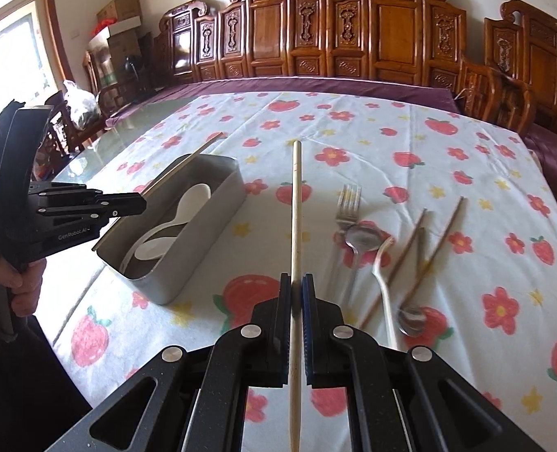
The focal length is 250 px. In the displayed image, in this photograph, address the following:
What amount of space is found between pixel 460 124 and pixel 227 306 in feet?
1.982

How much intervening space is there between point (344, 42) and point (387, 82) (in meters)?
0.306

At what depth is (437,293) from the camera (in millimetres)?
212

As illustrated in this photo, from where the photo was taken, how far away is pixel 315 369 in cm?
6.8

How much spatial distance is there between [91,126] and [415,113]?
1991 millimetres

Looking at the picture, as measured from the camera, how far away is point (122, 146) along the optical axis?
618mm

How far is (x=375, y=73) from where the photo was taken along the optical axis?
99.8 cm

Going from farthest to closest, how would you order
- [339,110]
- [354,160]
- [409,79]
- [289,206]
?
[409,79], [339,110], [354,160], [289,206]

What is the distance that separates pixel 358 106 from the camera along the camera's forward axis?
1.737ft

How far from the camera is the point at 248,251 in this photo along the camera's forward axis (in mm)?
289

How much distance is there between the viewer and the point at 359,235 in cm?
27.6

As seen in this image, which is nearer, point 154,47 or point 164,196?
point 164,196

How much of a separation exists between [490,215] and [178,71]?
1.981m

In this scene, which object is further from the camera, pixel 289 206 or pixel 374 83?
pixel 374 83

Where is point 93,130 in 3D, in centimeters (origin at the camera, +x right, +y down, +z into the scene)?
(-138.5, -68.6, 139.7)

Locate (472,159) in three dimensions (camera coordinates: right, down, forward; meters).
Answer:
(0.348, -0.119, 0.346)

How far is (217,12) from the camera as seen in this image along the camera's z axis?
1.137 m

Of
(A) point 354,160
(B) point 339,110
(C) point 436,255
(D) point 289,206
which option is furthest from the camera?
(B) point 339,110

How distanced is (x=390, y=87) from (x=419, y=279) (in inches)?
39.86

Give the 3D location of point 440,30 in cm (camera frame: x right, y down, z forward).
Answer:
(72.8, -90.6, 71.1)

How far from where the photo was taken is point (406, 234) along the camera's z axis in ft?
0.880

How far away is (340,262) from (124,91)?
1.982m
